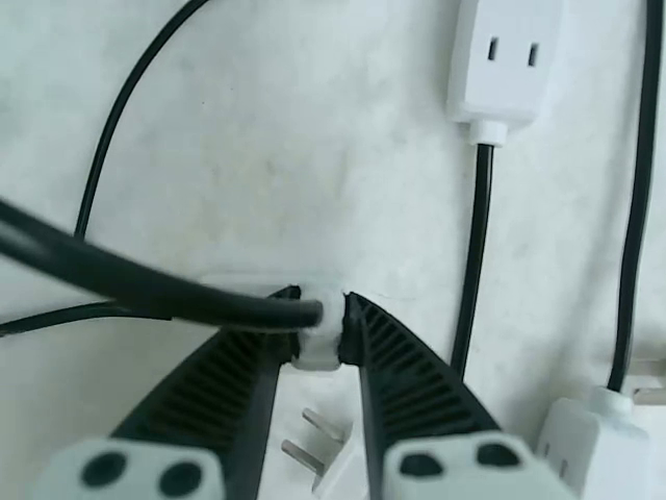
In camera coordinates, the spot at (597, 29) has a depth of 0.129 m.
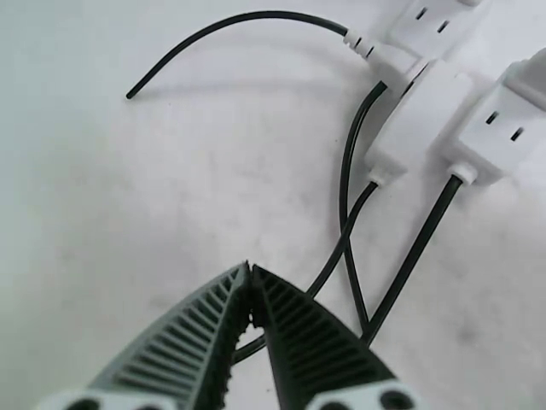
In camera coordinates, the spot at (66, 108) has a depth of 0.187 m.
